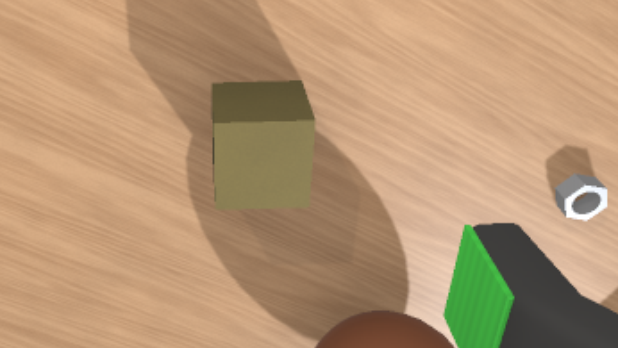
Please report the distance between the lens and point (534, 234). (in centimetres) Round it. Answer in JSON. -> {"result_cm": 24}
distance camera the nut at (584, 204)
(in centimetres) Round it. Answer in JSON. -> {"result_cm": 23}
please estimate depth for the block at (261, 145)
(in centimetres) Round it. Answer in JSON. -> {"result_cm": 17}
